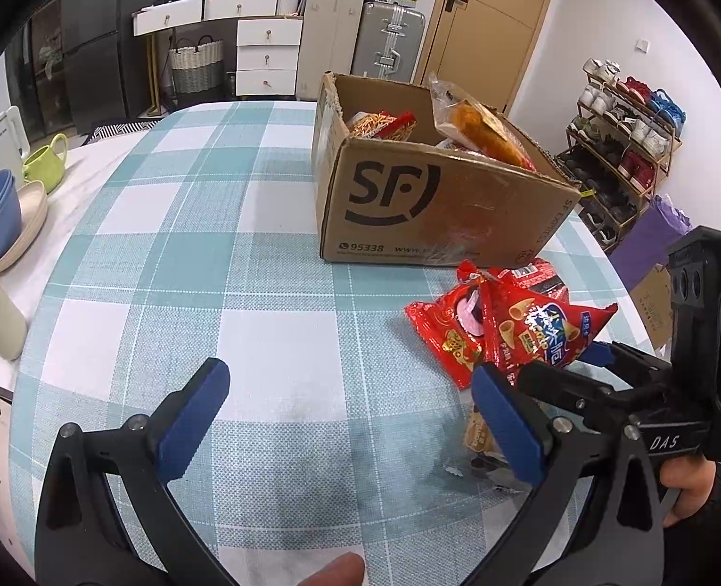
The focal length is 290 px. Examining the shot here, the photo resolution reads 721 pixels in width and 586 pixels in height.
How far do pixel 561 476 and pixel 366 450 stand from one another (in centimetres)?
12.4

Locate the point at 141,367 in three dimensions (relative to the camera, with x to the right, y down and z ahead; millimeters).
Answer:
(-141, 51, 145)

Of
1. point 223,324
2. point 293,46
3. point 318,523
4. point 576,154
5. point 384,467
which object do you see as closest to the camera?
point 318,523

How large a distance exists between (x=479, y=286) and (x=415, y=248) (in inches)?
2.29

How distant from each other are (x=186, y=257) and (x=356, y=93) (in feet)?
0.737

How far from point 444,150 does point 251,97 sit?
1794mm

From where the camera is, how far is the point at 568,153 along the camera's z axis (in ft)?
4.480

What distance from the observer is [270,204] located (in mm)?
254

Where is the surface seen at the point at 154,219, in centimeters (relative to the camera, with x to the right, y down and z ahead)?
(-19.2, -6.7, 21.6)

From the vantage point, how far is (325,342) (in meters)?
0.188

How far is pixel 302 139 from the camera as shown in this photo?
13.42 inches

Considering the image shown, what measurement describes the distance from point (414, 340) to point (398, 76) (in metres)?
1.732

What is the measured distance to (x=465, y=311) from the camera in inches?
7.28

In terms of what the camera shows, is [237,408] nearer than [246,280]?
Yes

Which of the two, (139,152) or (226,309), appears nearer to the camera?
(226,309)

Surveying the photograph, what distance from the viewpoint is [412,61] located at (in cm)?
126.5

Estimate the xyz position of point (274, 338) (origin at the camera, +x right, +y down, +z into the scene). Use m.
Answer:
(-0.056, 0.030, 0.181)

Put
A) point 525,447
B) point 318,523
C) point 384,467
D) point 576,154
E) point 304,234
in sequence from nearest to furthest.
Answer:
point 525,447 < point 318,523 < point 384,467 < point 304,234 < point 576,154

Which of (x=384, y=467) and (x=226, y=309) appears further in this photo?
(x=226, y=309)

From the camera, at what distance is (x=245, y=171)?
10.97 inches

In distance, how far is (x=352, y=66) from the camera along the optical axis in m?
1.288

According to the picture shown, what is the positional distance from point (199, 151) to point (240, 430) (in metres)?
0.324

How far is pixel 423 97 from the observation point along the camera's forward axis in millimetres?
252
